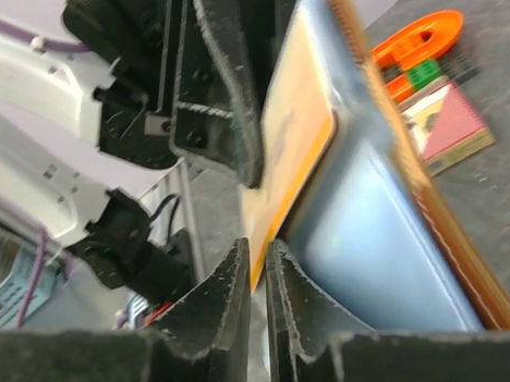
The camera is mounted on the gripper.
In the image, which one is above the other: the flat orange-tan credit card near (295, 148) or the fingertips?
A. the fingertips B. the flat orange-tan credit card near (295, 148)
B
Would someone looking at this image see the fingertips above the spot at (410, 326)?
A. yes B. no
A
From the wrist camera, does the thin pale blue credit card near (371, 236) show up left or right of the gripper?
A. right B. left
A
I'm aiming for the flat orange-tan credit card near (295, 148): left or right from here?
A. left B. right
B
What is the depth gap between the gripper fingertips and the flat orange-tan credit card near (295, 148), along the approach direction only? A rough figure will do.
0.02 m.
